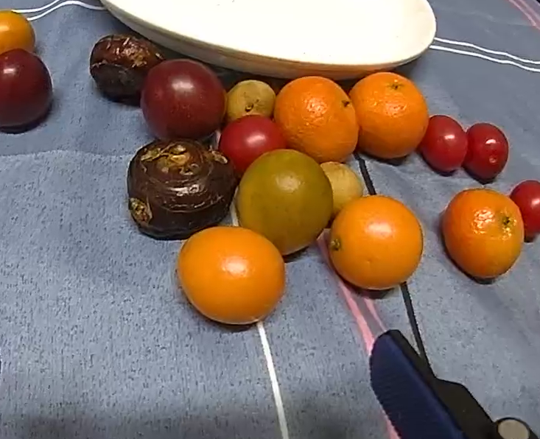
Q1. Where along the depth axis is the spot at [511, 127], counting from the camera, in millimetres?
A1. 291 mm

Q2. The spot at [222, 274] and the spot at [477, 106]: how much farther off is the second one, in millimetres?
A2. 146 mm

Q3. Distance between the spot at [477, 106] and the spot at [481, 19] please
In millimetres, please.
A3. 174 mm

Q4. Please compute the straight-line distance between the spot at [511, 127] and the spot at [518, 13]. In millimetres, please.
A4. 245 mm

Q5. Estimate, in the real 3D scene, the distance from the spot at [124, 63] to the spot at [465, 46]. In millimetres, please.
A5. 295 mm

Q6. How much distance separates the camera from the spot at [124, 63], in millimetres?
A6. 196 mm

